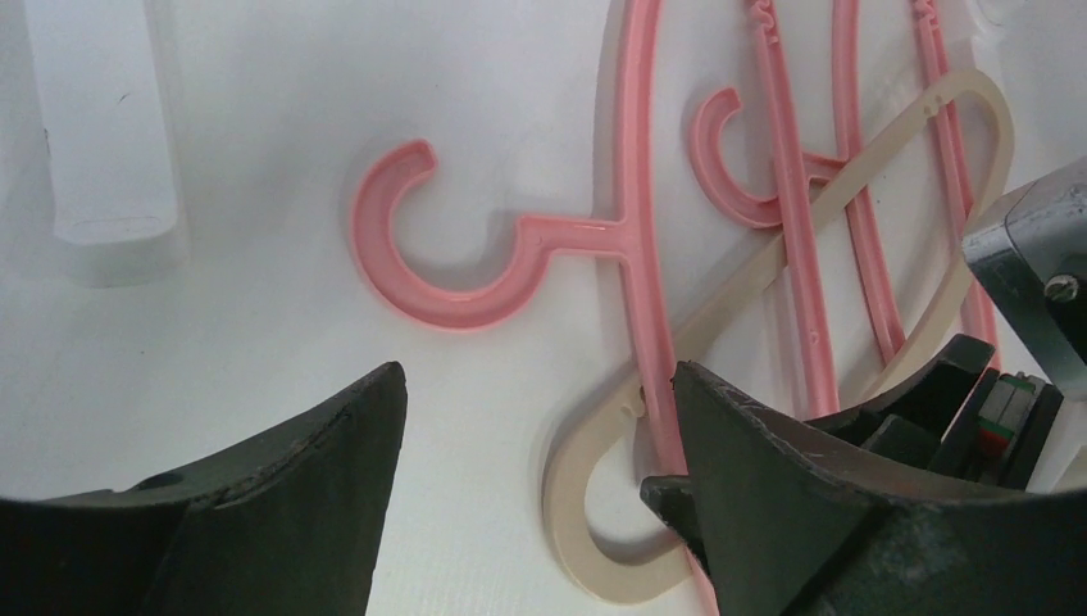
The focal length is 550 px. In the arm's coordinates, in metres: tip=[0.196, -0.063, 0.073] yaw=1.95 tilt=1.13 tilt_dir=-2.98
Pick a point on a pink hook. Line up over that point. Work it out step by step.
Pink hook: at (408, 290)
Where the gripper would land: (464, 390)
Error right in the picture ≈ -0.024 m
Error up in the picture ≈ 0.037 m
Picture right, in the arm's axes = (cos(yaw), sin(yaw)) = (cos(1.95), sin(1.95)) = (-0.370, 0.929)
Picture up, in the arm's axes = (-sin(yaw), cos(yaw)) = (-0.929, -0.370)
Move = error right · picture right + error up · picture up = -0.024 · (-0.370, 0.929) + 0.037 · (-0.929, -0.370) = (-0.025, -0.036) m
Target = tip + move = (0.196, -0.063) + (-0.025, -0.036) = (0.171, -0.099) m
Length of the move = √((-0.025)² + (-0.036)²) = 0.044 m
Lined up before the move (within 0.02 m)? 0.044 ≥ 0.02, so no
